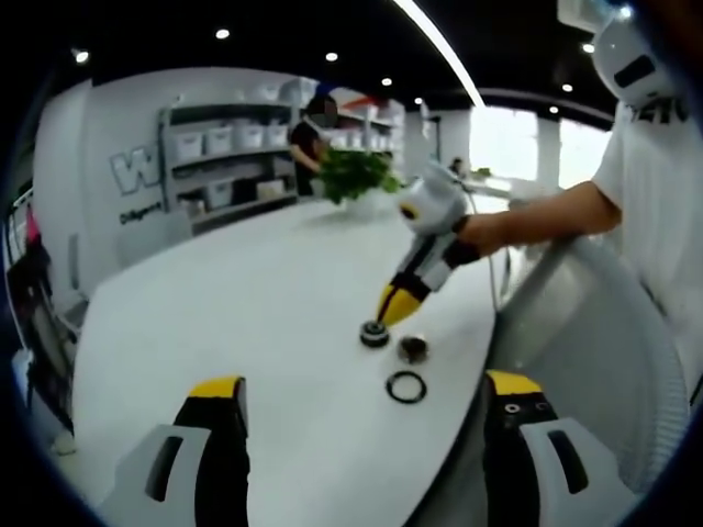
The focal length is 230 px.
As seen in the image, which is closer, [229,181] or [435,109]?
[229,181]

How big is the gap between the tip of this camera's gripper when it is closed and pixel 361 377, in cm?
16.6

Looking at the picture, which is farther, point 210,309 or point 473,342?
point 210,309

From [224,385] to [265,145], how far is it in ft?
8.305

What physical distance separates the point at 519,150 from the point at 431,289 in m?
5.211

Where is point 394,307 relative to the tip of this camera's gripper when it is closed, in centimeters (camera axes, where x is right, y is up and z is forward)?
(3.7, 1.6, 14.5)

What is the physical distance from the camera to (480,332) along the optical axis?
32.2cm

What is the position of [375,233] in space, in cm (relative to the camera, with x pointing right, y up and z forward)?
(5.3, 12.5, 77.6)

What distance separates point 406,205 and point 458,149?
5231 millimetres

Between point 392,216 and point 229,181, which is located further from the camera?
point 229,181

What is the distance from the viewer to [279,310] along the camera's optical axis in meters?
0.400

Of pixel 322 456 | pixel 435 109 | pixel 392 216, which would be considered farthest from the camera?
pixel 435 109

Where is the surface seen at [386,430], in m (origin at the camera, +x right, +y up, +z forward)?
(0.027, -0.164, 0.198)

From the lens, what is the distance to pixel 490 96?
3366 mm

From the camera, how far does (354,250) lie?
0.639 meters

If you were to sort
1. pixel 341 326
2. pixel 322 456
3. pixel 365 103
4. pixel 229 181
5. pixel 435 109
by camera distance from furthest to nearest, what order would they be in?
pixel 435 109, pixel 365 103, pixel 229 181, pixel 341 326, pixel 322 456

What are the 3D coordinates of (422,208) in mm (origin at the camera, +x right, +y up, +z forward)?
(72, 71, 253)

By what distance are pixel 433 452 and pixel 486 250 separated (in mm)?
253

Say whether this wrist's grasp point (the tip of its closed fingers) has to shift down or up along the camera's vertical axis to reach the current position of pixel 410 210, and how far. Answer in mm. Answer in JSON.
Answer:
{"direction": "up", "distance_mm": 130}

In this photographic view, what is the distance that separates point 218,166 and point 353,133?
213.5 cm

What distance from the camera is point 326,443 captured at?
0.186m

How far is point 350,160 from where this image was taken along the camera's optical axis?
0.874 meters

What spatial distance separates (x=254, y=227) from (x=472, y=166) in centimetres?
488.5

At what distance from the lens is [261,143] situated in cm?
200.2

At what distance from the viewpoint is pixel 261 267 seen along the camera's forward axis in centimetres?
56.9

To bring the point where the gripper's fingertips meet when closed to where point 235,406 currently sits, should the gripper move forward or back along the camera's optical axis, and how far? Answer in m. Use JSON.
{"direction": "back", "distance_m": 0.041}

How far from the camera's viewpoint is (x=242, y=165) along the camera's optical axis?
233.7cm
